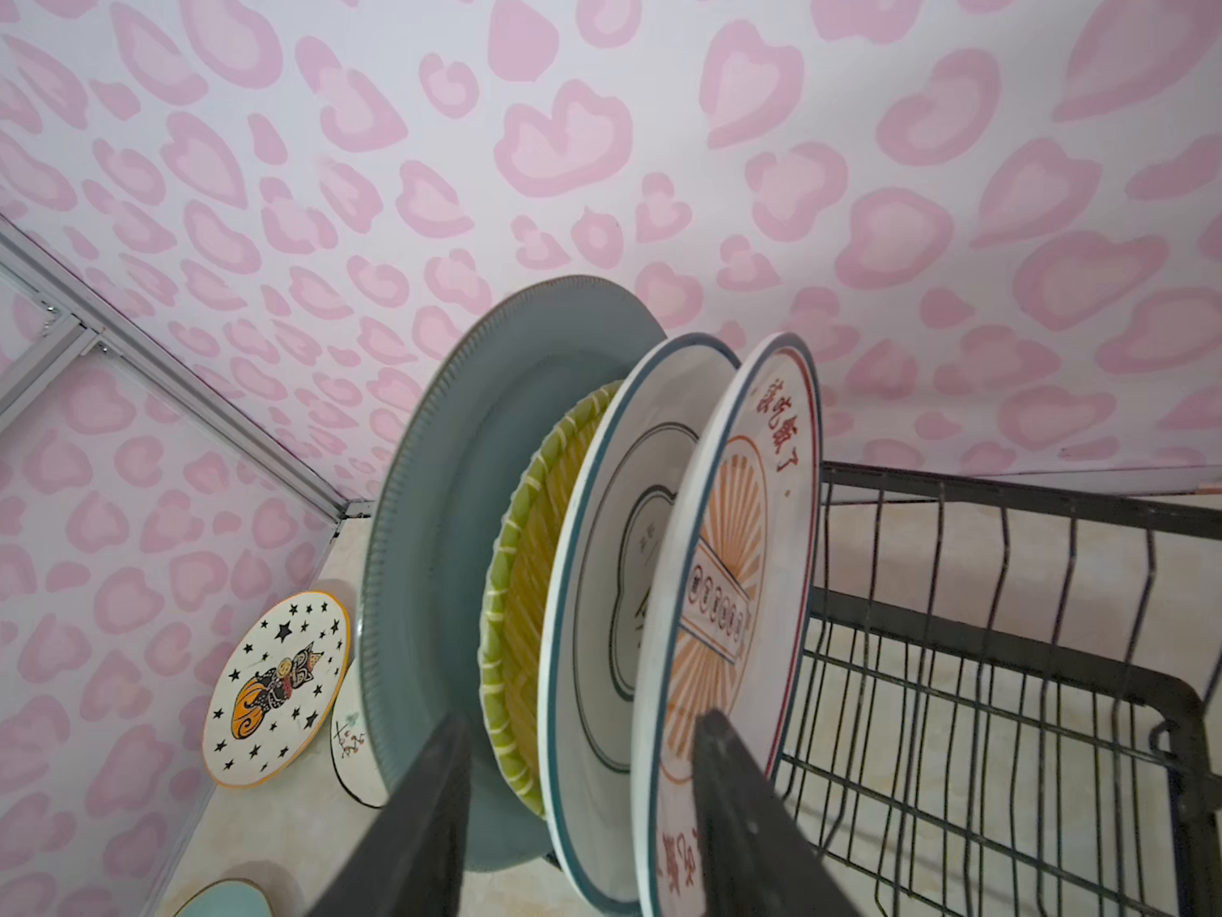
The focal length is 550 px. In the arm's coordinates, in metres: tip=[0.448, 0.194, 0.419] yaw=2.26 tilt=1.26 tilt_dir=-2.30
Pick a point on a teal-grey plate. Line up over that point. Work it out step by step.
Teal-grey plate: at (565, 338)
Spot straight below the gripper: (665, 810)
Offset right in the image ≈ -0.013 m
Offset up in the image ≈ 0.143 m
Image right, in the arm's axes = (cos(yaw), sin(yaw)) = (cos(2.26), sin(2.26)) = (-0.636, 0.772)
Image up, in the arm's axes = (-sin(yaw), cos(yaw)) = (-0.772, -0.636)
Move = offset right × image right + offset up × image up = -0.013 × (-0.636, 0.772) + 0.143 × (-0.772, -0.636) = (-0.102, -0.101) m
Goal = tip + move = (0.448, 0.194) + (-0.102, -0.101) = (0.346, 0.093) m
Length of the move = √((-0.102)² + (-0.101)²) = 0.144 m
Lined up to begin with (within 0.02 m)? 0.144 ≥ 0.02, so no
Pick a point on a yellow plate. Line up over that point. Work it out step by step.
Yellow plate: at (538, 507)
Spot straight below the gripper: (665, 810)
Offset right in the image ≈ -0.032 m
Offset up in the image ≈ 0.086 m
Image right, in the arm's axes = (cos(yaw), sin(yaw)) = (cos(2.26), sin(2.26)) = (-0.636, 0.772)
Image up, in the arm's axes = (-sin(yaw), cos(yaw)) = (-0.772, -0.636)
Move = offset right × image right + offset up × image up = -0.032 × (-0.636, 0.772) + 0.086 × (-0.772, -0.636) = (-0.046, -0.079) m
Goal = tip + move = (0.448, 0.194) + (-0.046, -0.079) = (0.402, 0.115) m
Length of the move = √((-0.046)² + (-0.079)²) = 0.091 m
Lined up to begin with (within 0.02 m)? 0.091 ≥ 0.02, so no
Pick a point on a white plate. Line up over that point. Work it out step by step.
White plate: at (732, 575)
Spot straight below the gripper: (665, 810)
Offset right in the image ≈ 0.021 m
Offset up in the image ≈ 0.080 m
Image right, in the arm's axes = (cos(yaw), sin(yaw)) = (cos(2.26), sin(2.26)) = (-0.636, 0.772)
Image up, in the arm's axes = (-sin(yaw), cos(yaw)) = (-0.772, -0.636)
Move = offset right × image right + offset up × image up = 0.021 × (-0.636, 0.772) + 0.080 × (-0.772, -0.636) = (-0.075, -0.035) m
Goal = tip + move = (0.448, 0.194) + (-0.075, -0.035) = (0.373, 0.159) m
Length of the move = √((-0.075)² + (-0.035)²) = 0.083 m
Lined up to begin with (within 0.02 m)? 0.083 ≥ 0.02, so no
